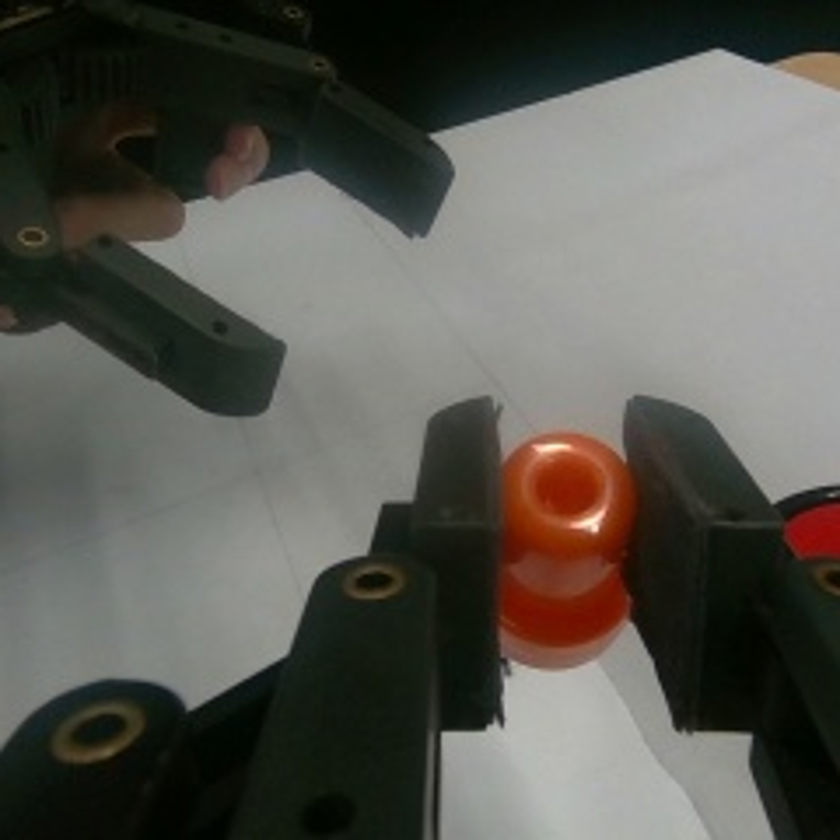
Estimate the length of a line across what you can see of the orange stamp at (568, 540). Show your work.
Actual size ≈ 2.9 cm
Endpoints: (568, 435), (568, 666)
Size in the image = 666 - 435 = 231 px
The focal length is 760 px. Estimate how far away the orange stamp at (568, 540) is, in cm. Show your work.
Distance from the camera = focal length × actual size / size in the image = 760 × 2.9 / 231 = 9.5 cm
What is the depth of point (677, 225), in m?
0.36
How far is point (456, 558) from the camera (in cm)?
7.4
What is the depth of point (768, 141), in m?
0.42
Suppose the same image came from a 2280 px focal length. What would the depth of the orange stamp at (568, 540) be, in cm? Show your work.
Distance from the camera = focal length × actual size / size in the image = 2280 × 2.9 / 231 = 28.6 cm
